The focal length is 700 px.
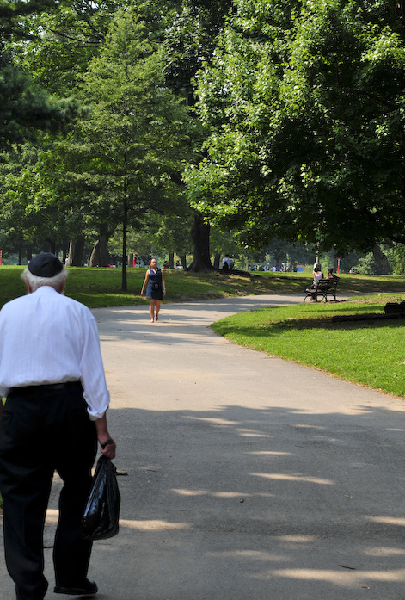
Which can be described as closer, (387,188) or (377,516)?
(377,516)

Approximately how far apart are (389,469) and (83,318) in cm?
378

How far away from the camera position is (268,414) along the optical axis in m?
8.53

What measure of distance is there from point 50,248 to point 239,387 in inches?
2553

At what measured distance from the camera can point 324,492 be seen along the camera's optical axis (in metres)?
5.68

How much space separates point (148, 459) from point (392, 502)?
226cm

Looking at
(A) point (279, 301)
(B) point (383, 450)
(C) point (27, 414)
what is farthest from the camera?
(A) point (279, 301)

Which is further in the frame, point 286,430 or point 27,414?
point 286,430

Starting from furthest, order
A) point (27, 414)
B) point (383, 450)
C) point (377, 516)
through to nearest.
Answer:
1. point (383, 450)
2. point (377, 516)
3. point (27, 414)

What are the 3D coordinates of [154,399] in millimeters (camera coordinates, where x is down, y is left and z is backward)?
(1314, 634, -9236)

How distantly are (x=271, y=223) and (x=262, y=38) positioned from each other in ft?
34.4

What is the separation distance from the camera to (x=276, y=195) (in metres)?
19.0

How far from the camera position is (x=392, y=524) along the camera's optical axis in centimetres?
503

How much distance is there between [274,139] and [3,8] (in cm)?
779

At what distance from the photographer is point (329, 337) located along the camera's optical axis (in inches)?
627

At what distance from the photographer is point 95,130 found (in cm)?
2914

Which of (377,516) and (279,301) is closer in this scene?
(377,516)

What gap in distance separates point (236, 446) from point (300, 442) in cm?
67

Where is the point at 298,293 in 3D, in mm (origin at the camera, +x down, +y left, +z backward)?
(-316, -5102, -37398)

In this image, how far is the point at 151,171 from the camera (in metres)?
29.9

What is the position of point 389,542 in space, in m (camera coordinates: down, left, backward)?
(1.62, -1.24, -4.69)

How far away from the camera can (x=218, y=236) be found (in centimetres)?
7021

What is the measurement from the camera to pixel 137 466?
6.32 m
